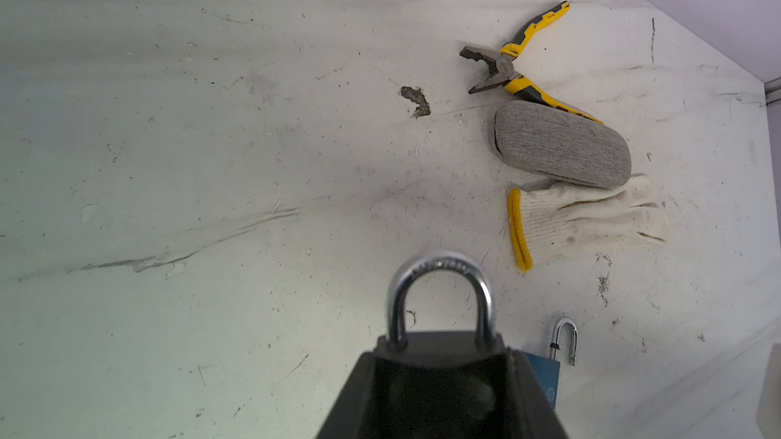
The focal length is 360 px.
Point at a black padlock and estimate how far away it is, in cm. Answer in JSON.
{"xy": [440, 369], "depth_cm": 8.2}
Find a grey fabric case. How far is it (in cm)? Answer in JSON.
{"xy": [551, 142], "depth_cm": 32.7}
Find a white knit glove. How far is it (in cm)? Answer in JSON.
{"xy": [568, 220], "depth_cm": 34.7}
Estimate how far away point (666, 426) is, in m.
0.36
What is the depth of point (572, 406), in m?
0.32
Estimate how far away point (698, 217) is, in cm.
45.6
